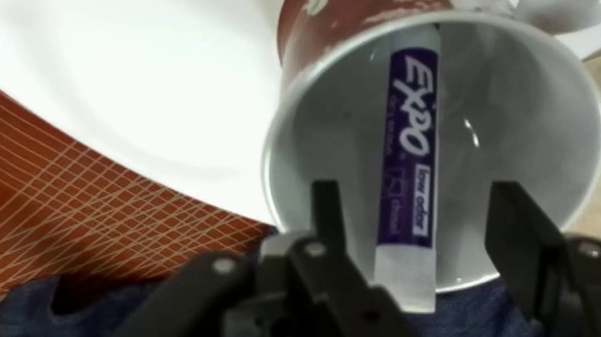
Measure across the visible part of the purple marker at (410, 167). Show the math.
Real size ≈ 1.5 cm
Endpoints: (382, 167), (436, 168)
Size in pixels = sqrt((436 - 382)^2 + (168 - 167)^2) = 54 px
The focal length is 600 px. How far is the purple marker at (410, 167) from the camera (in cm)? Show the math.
Depth = focal length * real size / size in pixels = 600 * 1.5 / 54 = 16.7 cm
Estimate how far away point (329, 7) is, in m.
0.173
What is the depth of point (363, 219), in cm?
19.7
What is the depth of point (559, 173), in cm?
17.5
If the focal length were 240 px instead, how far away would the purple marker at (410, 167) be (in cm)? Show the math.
Depth = focal length * real size / size in pixels = 240 * 1.5 / 54 = 6.7 cm
